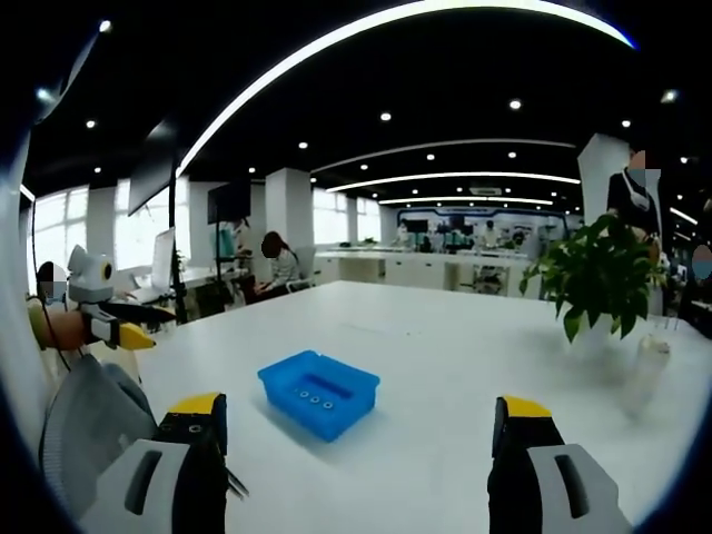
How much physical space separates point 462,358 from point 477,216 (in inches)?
211.29

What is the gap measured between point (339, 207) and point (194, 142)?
12.553ft

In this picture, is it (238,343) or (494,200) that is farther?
(494,200)

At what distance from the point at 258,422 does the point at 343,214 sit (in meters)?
5.799

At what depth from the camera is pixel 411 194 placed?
5.406 m

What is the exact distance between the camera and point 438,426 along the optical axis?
28.4cm

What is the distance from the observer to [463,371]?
42.6 centimetres

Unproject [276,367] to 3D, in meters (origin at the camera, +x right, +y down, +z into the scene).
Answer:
(-0.144, 0.144, 0.376)

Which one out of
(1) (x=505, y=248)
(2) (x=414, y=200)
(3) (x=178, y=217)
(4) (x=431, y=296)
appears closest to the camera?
(4) (x=431, y=296)

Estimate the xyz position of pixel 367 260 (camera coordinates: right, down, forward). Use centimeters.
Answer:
(14.6, -41.3, 396.4)

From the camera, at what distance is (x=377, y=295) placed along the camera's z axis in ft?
3.477

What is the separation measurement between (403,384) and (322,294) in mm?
758

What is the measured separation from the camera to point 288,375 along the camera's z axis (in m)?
0.394

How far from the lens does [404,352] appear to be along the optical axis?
528 mm

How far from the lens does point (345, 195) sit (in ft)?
18.301

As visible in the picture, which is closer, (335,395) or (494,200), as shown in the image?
(335,395)

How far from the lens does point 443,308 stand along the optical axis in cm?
83.9

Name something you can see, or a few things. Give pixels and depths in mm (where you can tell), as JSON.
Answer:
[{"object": "container", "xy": [319, 392], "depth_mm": 376}, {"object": "clear glass", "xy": [645, 368]}]
